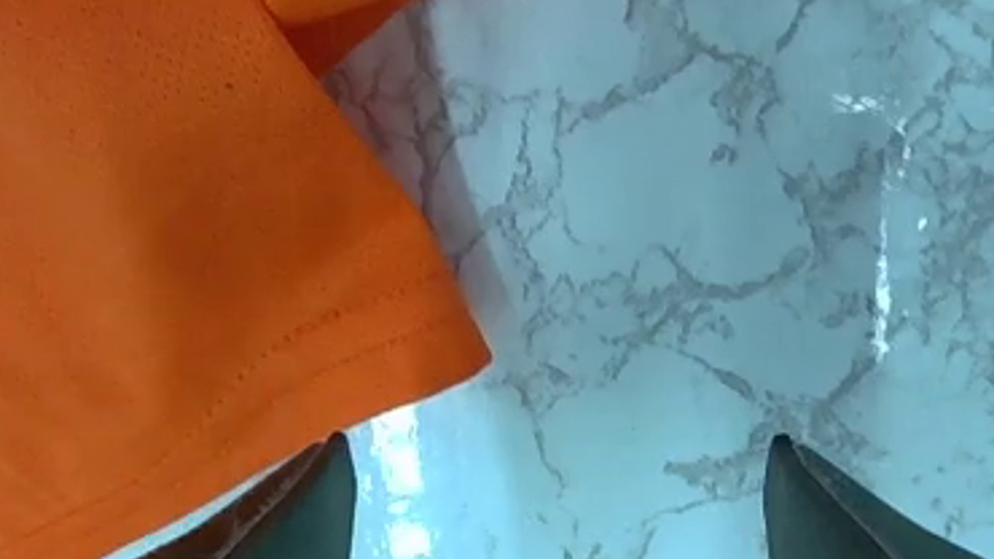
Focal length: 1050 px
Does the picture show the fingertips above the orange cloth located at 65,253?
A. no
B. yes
A

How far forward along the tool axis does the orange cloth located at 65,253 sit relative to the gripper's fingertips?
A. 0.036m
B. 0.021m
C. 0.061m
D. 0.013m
A

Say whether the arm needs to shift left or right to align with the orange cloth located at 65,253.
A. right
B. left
B

